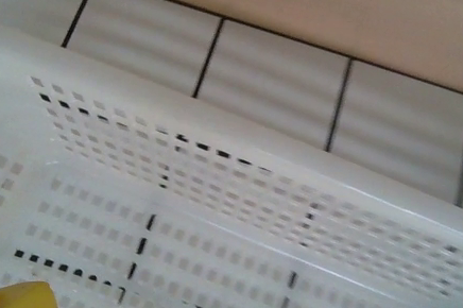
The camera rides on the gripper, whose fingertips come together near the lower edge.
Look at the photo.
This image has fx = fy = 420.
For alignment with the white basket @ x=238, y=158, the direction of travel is left.
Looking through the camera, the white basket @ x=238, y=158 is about 19.4 centimetres away.
